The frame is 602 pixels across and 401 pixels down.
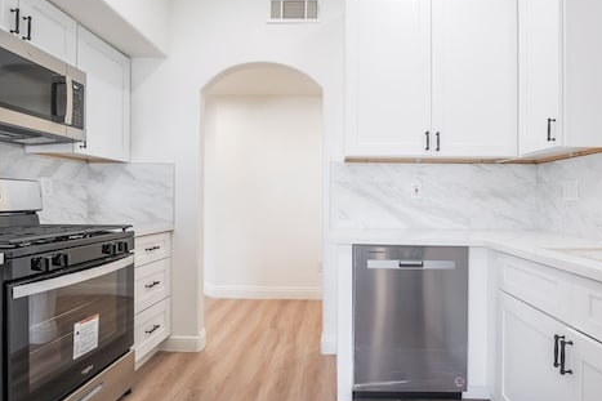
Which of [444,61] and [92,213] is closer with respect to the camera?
[444,61]

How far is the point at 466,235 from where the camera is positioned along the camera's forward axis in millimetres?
2251

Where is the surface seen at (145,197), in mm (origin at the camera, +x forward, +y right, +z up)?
(3037, -1096, 20)

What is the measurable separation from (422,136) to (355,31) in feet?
2.41

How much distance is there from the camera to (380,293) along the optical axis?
2.13 m

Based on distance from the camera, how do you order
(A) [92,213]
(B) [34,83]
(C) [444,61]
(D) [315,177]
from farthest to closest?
(D) [315,177]
(A) [92,213]
(C) [444,61]
(B) [34,83]

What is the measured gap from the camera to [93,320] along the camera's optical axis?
1927 mm

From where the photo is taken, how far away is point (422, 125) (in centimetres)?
243

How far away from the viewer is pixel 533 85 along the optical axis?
2.19 meters

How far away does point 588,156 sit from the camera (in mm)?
2115

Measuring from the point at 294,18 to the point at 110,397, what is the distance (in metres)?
2.54

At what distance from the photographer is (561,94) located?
193 cm

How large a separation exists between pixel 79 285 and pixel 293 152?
10.1 feet

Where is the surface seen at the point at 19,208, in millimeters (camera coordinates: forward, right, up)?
(2235, -1427, -38)

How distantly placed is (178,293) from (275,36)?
1.94 m

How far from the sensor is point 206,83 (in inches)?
119

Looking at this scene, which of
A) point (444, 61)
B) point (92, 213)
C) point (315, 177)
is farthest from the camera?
point (315, 177)

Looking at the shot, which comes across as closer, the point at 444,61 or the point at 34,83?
the point at 34,83

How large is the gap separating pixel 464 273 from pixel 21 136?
2334mm

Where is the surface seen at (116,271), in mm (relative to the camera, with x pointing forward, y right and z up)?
(2105, -891, -344)

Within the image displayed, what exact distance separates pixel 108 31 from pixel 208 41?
2.19 ft

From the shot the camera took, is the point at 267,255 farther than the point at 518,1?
Yes

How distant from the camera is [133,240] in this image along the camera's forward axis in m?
2.32
